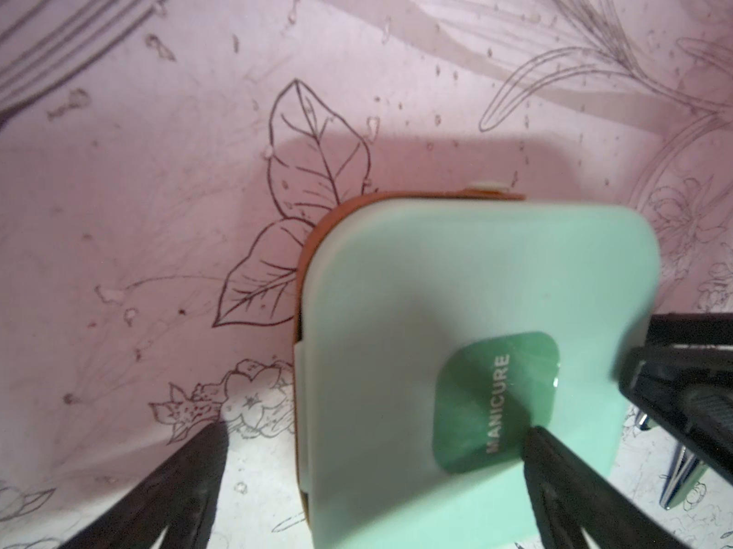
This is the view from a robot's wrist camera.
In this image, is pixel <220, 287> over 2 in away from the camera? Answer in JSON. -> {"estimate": true}
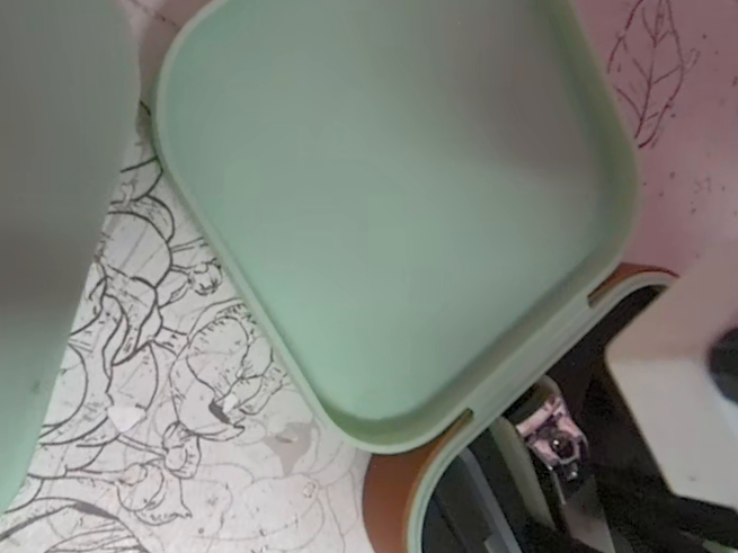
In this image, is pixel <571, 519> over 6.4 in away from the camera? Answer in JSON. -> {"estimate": true}
